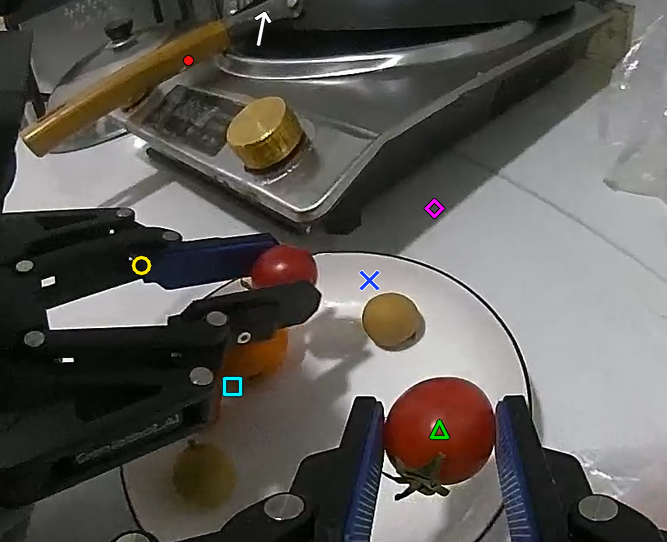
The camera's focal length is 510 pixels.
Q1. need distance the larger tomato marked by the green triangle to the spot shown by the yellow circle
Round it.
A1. Around 0.13 meters, point to point.

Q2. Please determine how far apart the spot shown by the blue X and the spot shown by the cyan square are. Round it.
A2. roughly 0.09 meters

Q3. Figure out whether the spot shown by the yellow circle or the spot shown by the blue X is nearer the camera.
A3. The spot shown by the yellow circle, I think.

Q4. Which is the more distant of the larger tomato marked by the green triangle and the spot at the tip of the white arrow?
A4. Farther: the spot at the tip of the white arrow

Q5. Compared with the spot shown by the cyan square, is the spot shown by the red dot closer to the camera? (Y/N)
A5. N

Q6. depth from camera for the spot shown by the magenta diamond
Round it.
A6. It's roughly 0.33 meters from the lens.

